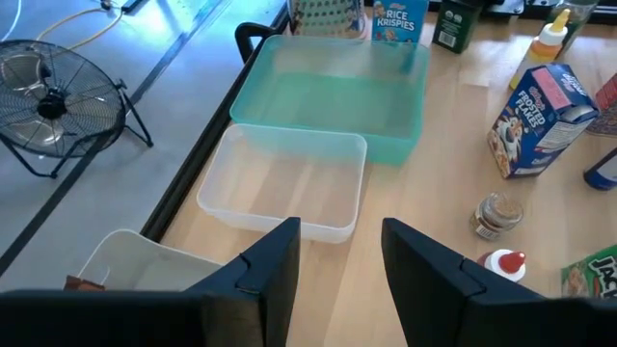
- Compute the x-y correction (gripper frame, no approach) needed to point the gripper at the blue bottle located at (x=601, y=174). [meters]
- Shift 0.335 meters to the right and 0.068 meters down.
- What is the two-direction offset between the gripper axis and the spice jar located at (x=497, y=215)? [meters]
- The alignment correction needed for the spice jar located at (x=497, y=215) in the gripper frame is 0.186 meters to the right and 0.095 meters down.
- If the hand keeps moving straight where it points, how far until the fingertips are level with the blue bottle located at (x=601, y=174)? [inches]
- Approximately 9.9 inches.
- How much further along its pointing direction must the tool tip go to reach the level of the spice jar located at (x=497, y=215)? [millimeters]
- Roughly 197 millimeters.
